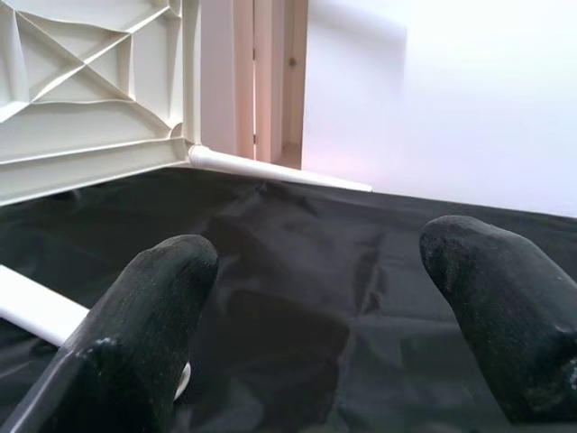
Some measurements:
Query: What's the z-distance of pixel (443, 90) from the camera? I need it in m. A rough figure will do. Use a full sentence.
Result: In this image, the depth of pixel (443, 90) is roughly 0.64 m.
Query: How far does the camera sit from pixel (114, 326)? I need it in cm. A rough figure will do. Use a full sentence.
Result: Relative to the camera, pixel (114, 326) sits at a depth of 6 cm.
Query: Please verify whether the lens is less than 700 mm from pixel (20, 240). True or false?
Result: true
